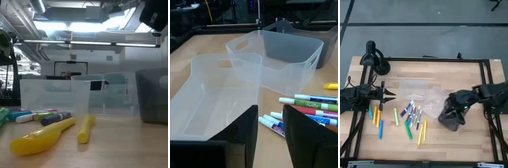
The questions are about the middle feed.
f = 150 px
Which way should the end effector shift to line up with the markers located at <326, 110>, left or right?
right
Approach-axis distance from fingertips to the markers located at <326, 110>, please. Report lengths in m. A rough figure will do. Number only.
0.15
